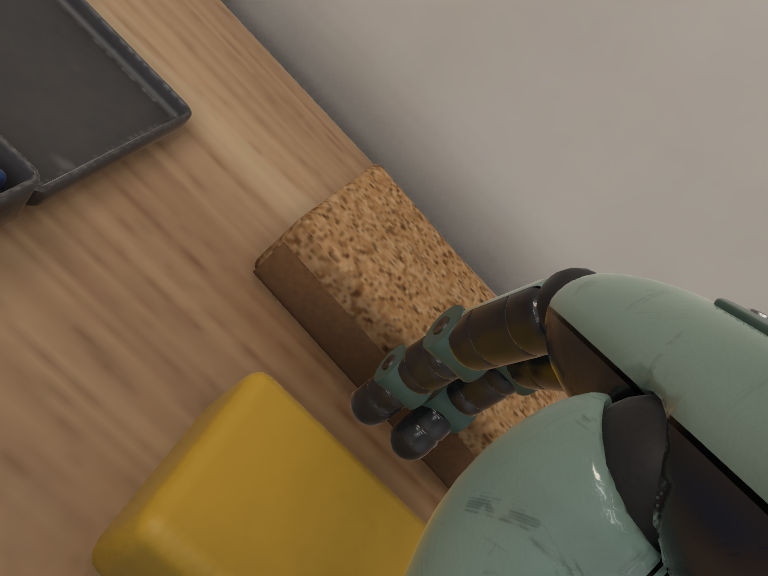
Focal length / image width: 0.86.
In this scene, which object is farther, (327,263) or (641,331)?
(327,263)

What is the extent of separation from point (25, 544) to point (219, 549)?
0.127 feet

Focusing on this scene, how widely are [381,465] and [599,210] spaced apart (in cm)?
16.1

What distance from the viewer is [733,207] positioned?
27.7cm

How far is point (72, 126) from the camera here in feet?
0.614

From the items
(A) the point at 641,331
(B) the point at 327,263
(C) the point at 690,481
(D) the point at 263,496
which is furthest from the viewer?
(B) the point at 327,263

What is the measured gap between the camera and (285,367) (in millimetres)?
198

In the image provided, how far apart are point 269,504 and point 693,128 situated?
0.226 meters

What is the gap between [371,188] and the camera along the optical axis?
0.229m

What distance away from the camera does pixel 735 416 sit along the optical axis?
0.065 metres

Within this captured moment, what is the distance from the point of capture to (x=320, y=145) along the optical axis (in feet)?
0.911

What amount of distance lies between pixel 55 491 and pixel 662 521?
12.0 cm

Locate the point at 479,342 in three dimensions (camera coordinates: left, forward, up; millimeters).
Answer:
(-20, 139, -11)

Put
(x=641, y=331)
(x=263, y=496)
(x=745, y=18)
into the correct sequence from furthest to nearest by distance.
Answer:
(x=745, y=18) → (x=263, y=496) → (x=641, y=331)

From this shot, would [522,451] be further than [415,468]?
No

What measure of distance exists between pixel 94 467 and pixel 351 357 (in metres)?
0.084

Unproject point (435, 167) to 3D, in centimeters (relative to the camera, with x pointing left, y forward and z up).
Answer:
(-2.4, 31.0, 5.7)

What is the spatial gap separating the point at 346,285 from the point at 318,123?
4.51 inches

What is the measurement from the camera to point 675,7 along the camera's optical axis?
24.8cm

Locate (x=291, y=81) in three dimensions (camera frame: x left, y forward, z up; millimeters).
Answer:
(40, 289, 90)

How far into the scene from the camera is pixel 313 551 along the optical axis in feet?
0.452

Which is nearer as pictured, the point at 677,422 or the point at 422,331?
the point at 677,422

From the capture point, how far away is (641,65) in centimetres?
26.1
